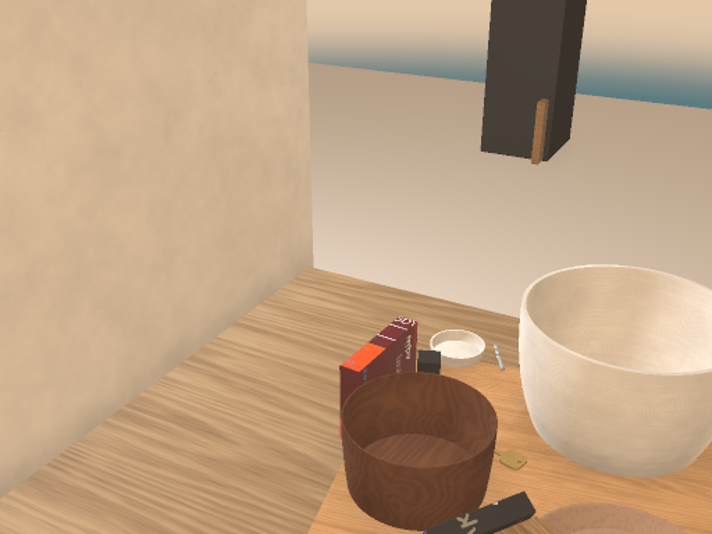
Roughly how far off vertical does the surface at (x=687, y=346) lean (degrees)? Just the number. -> 9
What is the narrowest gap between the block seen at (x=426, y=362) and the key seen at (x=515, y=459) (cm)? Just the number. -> 12.1
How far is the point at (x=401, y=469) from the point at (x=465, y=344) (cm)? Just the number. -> 35.0
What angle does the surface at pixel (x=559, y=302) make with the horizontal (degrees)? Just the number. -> 87
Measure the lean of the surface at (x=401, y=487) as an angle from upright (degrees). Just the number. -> 2
